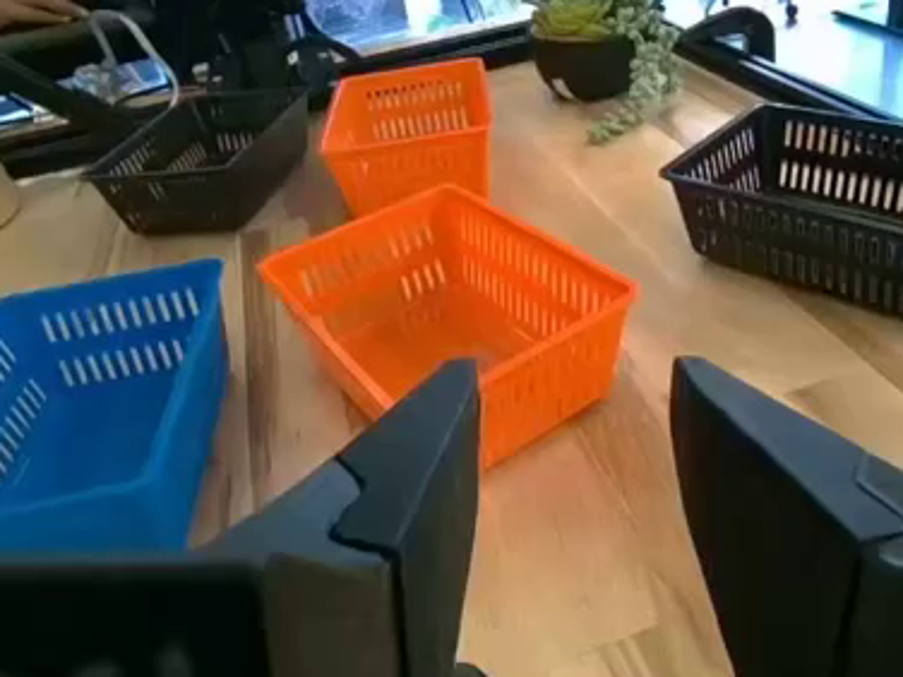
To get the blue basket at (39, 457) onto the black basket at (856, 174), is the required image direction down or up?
Up
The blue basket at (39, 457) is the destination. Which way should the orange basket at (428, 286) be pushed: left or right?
Left
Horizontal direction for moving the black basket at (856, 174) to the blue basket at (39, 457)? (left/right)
Left
